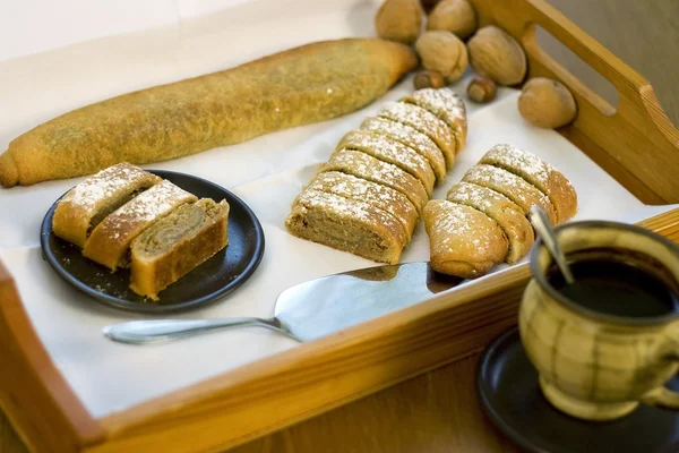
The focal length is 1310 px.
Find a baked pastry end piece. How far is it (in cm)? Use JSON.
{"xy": [178, 245], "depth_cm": 87.1}
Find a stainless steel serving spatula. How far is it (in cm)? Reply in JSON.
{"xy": [310, 304], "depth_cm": 85.9}
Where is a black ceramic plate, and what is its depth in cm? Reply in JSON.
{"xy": [183, 288], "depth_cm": 87.9}
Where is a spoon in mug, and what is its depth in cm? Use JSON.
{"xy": [550, 240], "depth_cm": 75.0}
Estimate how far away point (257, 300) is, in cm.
89.3
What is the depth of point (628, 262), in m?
0.758
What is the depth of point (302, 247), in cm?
94.5
